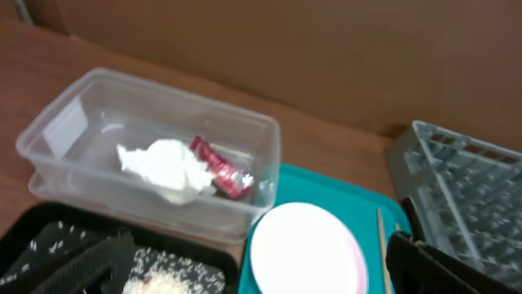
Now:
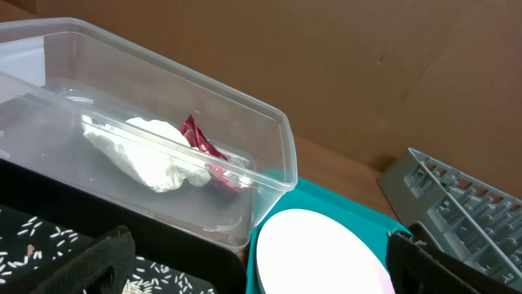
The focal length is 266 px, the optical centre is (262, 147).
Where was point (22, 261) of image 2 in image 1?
hidden
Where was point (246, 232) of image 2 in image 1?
[246, 228]
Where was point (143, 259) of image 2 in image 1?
[173, 255]
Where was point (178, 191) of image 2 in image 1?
[192, 204]
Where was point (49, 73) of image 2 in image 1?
[88, 113]
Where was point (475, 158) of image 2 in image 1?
[492, 122]
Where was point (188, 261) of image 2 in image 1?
[202, 256]
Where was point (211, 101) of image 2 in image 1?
[214, 116]
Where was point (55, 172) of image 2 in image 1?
[109, 203]
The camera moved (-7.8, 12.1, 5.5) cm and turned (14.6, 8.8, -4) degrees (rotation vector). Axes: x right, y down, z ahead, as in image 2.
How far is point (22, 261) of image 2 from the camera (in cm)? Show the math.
In image 1: hidden, so can't triangulate
Depth ≈ 19.5 cm
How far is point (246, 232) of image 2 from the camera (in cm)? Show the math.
In image 1: (246, 228)
Lens distortion: small
With the camera's turn undone = (246, 228) rotated by (-14.6, -8.8, 4) degrees = (190, 310)
Parallax in y = 310 − 232 = 78 px
Pixels from centre = 310 − 147 = 163 px
Depth = (focal length × move down − pixels from centre × move ahead) ÷ parallax = (266 × 12.1 − 163 × 5.5) ÷ 78 = (3218.6 − 896.5) ÷ 78 = 2322.1 ÷ 78 = 29.8 cm
